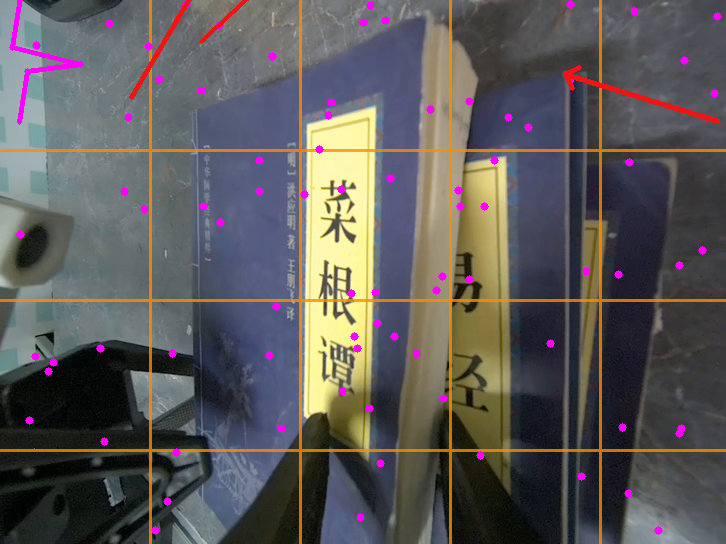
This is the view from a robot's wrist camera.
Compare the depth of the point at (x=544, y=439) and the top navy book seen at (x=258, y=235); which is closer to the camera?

point at (x=544, y=439)

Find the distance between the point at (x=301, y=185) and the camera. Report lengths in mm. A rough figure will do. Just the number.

105

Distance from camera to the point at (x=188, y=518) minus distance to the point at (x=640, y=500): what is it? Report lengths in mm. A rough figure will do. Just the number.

175

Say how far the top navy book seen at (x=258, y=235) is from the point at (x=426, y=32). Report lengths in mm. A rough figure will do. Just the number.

89

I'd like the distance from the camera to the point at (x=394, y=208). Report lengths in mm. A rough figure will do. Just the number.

79

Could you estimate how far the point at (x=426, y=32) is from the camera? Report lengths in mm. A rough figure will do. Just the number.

70

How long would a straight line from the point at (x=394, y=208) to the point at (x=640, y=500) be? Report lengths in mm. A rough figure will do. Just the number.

116

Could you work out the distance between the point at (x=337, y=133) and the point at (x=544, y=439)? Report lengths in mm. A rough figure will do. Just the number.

98

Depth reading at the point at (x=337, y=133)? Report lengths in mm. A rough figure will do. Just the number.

91

